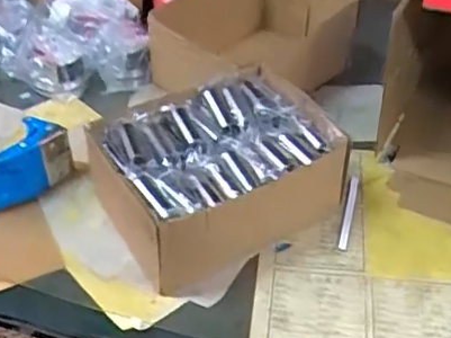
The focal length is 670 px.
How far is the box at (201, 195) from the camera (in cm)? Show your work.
Endpoints: (113, 226), (323, 112)
Physical size ~ 21.9 cm
Size in the image = sqrt((323 - 113)**2 + (226 - 112)**2) = 239 px
Depth = focal length * physical size / size in the image = 670 * 21.9 / 239 = 61.4 cm
